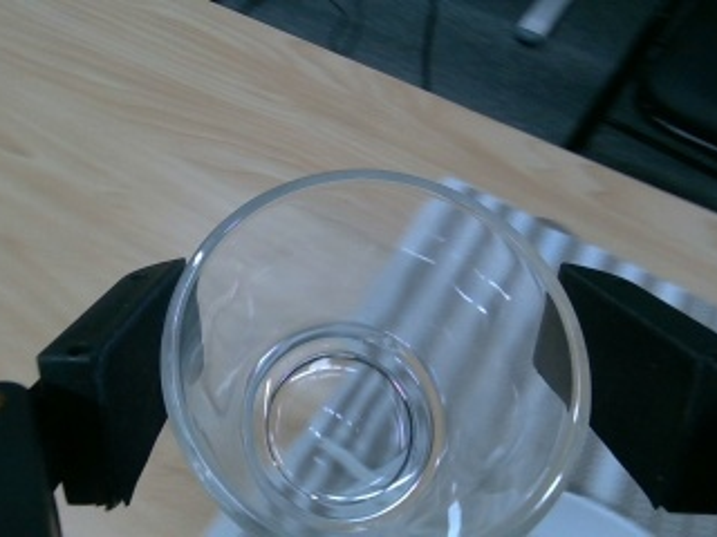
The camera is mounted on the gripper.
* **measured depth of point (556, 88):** 1270 millimeters
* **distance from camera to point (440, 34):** 1343 millimeters
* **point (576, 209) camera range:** 317 millimeters
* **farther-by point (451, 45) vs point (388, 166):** 1002 millimeters
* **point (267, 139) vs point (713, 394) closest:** Point (713, 394)
